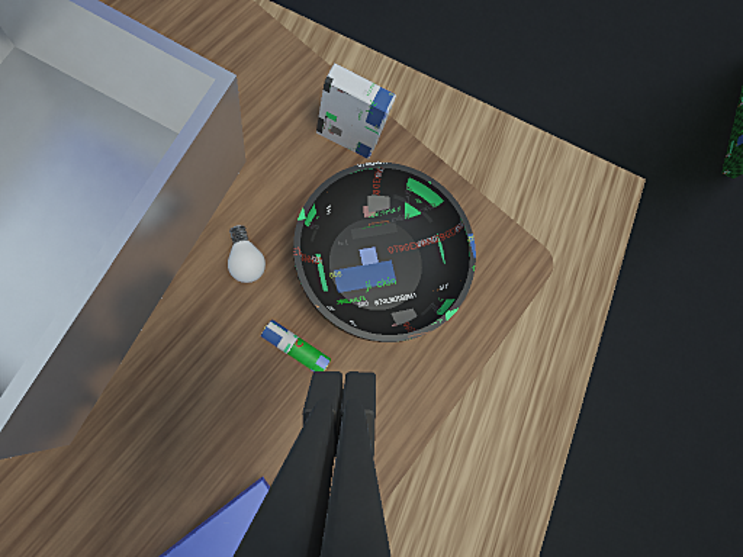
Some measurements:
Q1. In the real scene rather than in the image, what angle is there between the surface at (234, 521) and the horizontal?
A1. 0 deg

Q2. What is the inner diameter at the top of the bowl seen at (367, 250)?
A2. 116 mm

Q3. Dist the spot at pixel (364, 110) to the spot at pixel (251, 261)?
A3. 128 mm

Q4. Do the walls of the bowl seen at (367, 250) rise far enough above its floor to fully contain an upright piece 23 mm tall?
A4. yes

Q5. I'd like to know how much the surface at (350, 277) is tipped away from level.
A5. 0 deg

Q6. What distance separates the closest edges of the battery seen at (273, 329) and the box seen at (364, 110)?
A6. 146 mm

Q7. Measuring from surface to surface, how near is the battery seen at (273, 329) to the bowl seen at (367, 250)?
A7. 25 mm

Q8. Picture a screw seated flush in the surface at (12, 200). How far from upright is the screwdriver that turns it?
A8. 0 deg

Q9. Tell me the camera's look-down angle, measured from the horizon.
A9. 74 deg

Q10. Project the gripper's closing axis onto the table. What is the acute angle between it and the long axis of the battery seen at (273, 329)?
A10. 32 deg

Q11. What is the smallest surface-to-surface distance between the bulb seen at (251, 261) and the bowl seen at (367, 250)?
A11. 25 mm

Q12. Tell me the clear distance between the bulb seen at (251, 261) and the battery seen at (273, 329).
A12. 30 mm

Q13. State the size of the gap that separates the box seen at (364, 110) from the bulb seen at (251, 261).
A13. 97 mm

